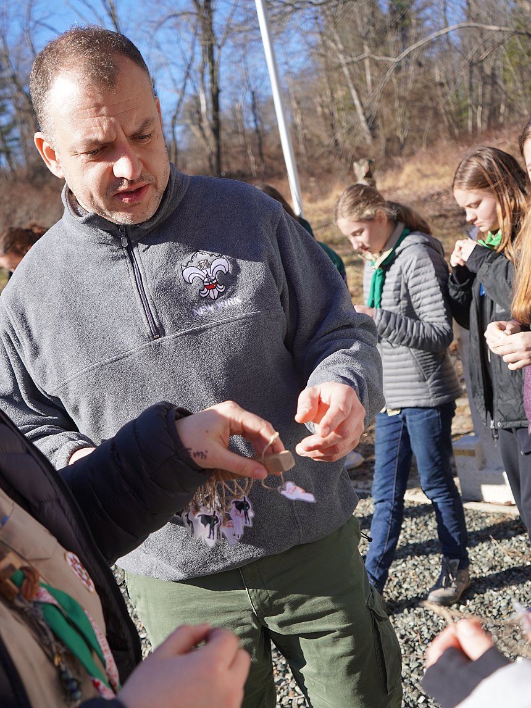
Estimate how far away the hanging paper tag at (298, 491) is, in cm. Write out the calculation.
Edge pixels: (283, 483), (313, 503)
Actual size: about 9.9 cm
Size in the image = sqrt((313 - 283)^2 + (503 - 483)^2) = 36 px
Focal length: about 710 px
Distance from the camera = focal length * actual size / size in the image = 710 * 9.9 / 36 = 195.2 cm
